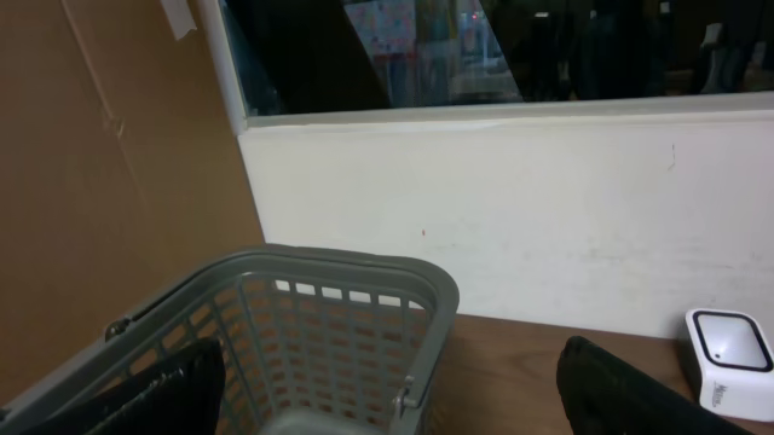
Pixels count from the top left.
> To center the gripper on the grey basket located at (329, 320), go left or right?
Left.
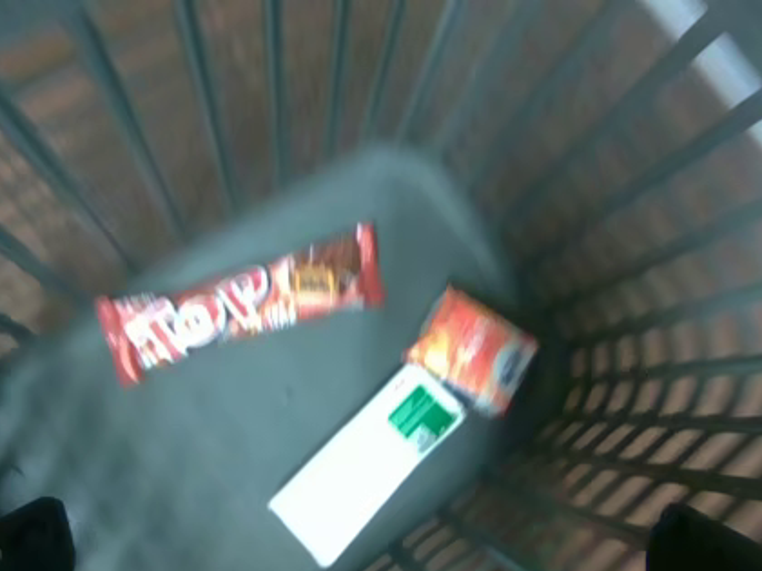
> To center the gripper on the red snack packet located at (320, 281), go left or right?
Left.
